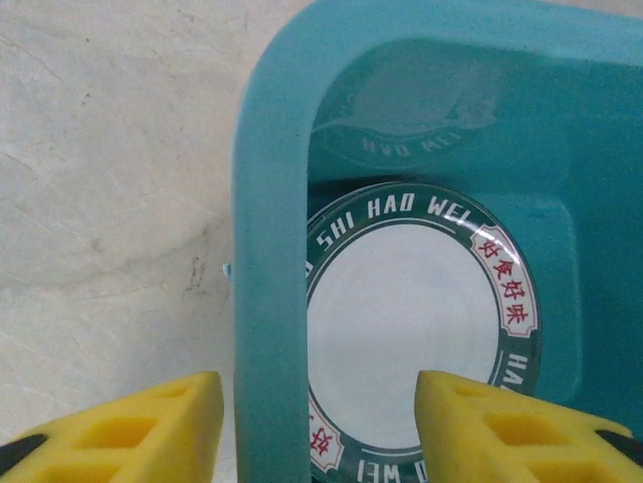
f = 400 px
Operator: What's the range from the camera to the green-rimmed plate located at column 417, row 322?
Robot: about 24.7cm
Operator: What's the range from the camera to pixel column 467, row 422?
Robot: about 6.6cm
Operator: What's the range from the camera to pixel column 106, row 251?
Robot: about 23.0cm
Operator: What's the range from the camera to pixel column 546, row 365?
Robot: about 32.1cm
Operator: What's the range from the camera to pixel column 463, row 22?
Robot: about 9.5cm
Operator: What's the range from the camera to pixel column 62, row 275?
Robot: about 22.3cm
